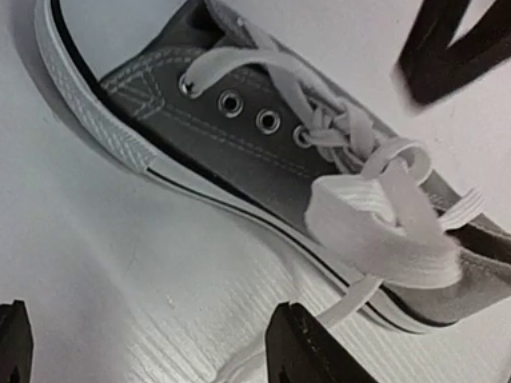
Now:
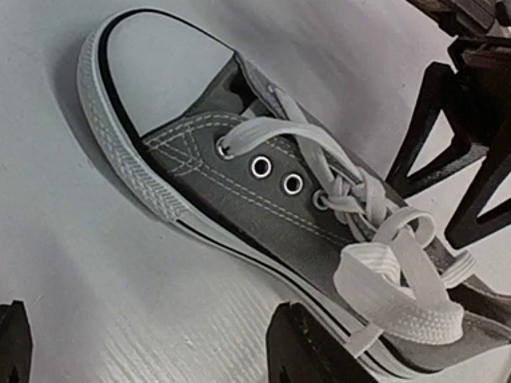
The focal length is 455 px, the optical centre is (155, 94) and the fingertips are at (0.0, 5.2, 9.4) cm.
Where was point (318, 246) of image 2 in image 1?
[302, 187]
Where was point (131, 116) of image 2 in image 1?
[87, 61]
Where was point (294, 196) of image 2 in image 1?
[271, 135]
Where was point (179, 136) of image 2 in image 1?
[138, 76]
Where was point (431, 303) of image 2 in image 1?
[429, 244]
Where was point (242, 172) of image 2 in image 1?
[210, 111]
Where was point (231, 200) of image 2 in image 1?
[201, 142]
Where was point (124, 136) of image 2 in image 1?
[82, 82]
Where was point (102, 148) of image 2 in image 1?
[65, 100]
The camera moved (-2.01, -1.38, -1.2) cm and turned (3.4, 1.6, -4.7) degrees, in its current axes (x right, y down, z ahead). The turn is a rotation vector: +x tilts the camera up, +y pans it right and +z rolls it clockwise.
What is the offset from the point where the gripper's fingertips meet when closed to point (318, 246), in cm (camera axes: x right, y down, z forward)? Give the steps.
In image 1: (302, 187)
Lens distortion: too large to triangulate
Depth ≈ 17.1 cm
Right of the camera ≈ 6.7 cm
Down from the camera ≈ 6.2 cm
Offset = (right, down, depth) − fingertips = (6.7, 6.2, 17.1) − (0.0, 5.2, 9.4) = (6.7, 1.0, 7.7) cm
Between the fingers? no
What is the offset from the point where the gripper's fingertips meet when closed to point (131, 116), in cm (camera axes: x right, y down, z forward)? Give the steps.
In image 1: (87, 61)
Lens distortion: small
Without the rotation = (87, 61) rotated by (-3.4, -1.6, 4.7) degrees = (76, 82)
Disparity in x = 76 − 131 = -55 px
Pixels from centre = 76 − 155 = -79 px
Depth = (focal length × move right − pixels from centre × move ahead) ÷ disparity = (455 × (-2.01) − (-79) × (-1.2)) ÷ (-55) = (-914.55 − 94.8) ÷ (-55) = -1009.35 ÷ (-55) = 18.4 cm
Right of the camera = (x − centre x) × depth ÷ focal length = (131 − 155) × 18.4 ÷ 455 = -1.0 cm
Down from the camera = (y − centre y) × depth ÷ focal length = (116 − 94) × 18.4 ÷ 455 = 0.9 cm
Offset = (right, down, depth) − fingertips = (-1.0, 0.9, 18.4) − (0.0, 5.2, 9.4) = (-1.0, -4.3, 9.0) cm
Between the fingers? no
